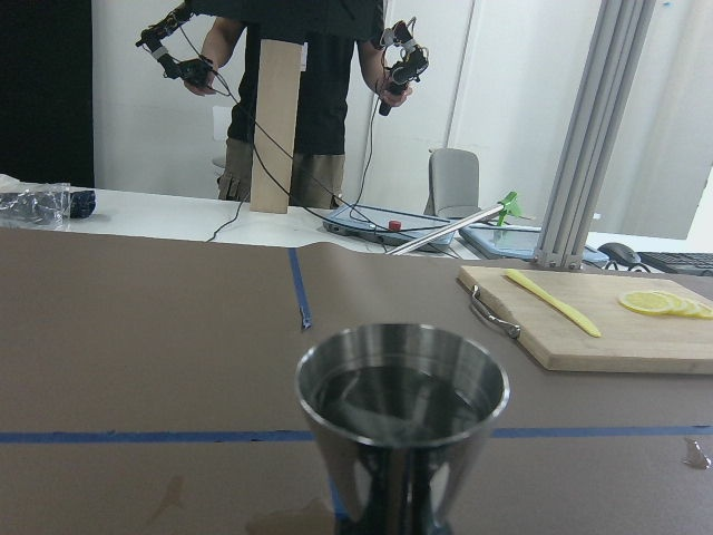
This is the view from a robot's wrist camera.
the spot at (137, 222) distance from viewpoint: 106.4cm
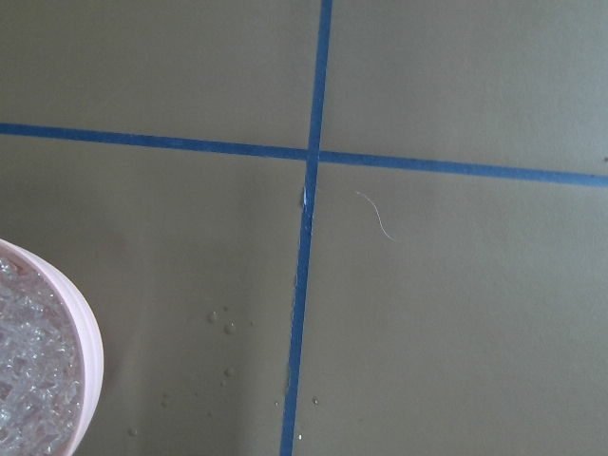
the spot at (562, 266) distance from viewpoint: 38.5cm
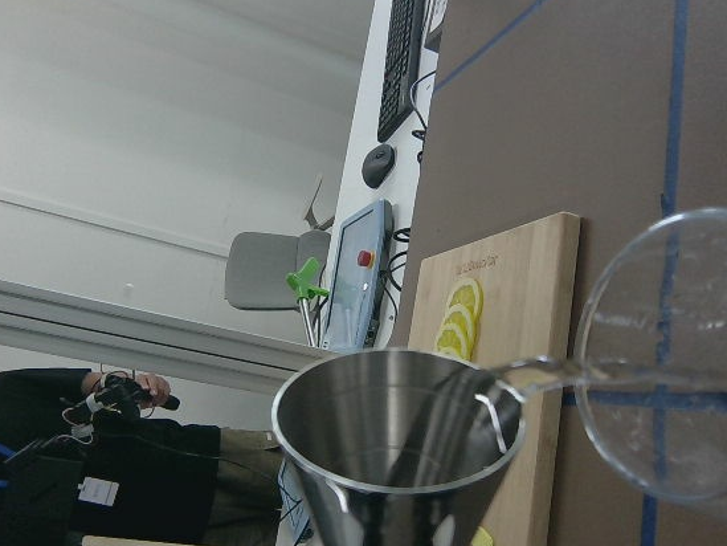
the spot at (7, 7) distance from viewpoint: 239.5cm
